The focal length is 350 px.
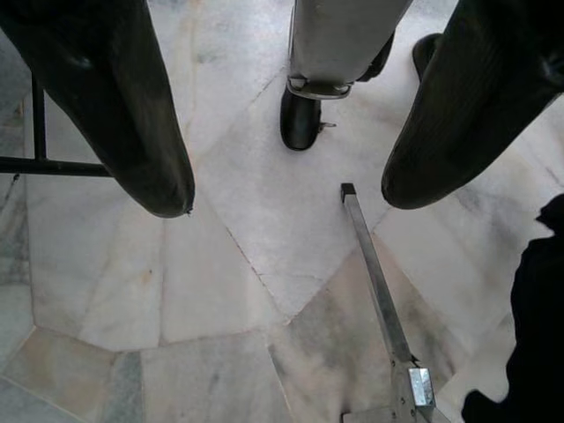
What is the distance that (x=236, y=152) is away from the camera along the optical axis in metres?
0.63

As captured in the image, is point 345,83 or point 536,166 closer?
point 345,83

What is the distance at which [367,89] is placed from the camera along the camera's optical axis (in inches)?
25.08

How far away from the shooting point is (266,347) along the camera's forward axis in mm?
655

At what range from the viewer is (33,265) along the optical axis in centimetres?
63.5

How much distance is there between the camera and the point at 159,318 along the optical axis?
0.65 m

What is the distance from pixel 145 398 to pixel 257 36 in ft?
2.28

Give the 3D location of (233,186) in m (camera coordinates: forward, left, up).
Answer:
(0.637, 0.088, 0.056)

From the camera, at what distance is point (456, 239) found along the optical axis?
658 mm

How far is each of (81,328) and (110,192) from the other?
10.08 inches

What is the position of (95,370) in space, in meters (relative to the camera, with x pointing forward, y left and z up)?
(0.646, 0.344, -0.284)

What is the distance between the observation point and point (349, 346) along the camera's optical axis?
0.66 m

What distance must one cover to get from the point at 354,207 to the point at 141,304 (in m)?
0.42

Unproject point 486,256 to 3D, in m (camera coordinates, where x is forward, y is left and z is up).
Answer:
(0.662, -0.389, -0.076)

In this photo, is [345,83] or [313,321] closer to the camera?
[345,83]

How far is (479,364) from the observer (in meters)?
0.67

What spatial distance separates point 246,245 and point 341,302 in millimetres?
207

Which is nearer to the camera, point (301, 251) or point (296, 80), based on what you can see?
point (296, 80)

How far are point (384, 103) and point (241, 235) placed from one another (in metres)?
0.35

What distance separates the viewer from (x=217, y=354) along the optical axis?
25.70 inches

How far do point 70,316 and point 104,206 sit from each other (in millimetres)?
213
